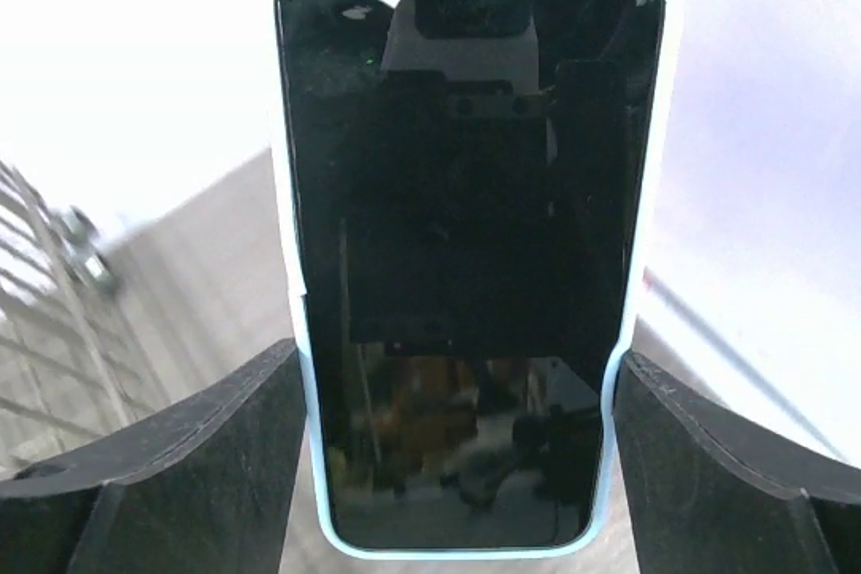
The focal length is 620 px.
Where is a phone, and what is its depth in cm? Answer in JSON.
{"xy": [475, 83], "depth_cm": 11.4}
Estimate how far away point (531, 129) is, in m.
0.118
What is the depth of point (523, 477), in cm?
15.3
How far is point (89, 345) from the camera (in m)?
0.415
